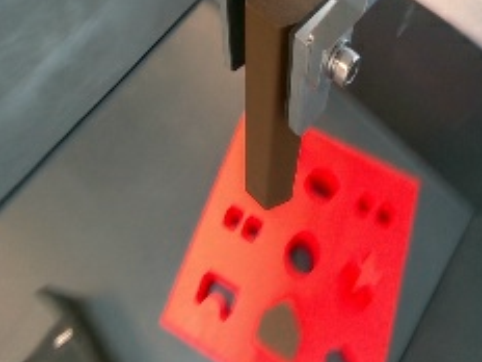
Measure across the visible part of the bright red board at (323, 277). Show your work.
Physical span ~ 23.3 cm
Edge pixels: (197, 227), (396, 306)
Span in pixels = sqrt((396 - 197)**2 + (306 - 227)**2) = 214 px
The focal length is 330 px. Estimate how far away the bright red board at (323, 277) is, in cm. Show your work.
Depth = focal length * physical span / span in pixels = 330 * 23.3 / 214 = 35.9 cm
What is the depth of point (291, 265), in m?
0.401
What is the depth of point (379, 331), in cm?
34.2
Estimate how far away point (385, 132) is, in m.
0.474
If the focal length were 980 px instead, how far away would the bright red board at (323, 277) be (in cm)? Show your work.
Depth = focal length * physical span / span in pixels = 980 * 23.3 / 214 = 106.7 cm
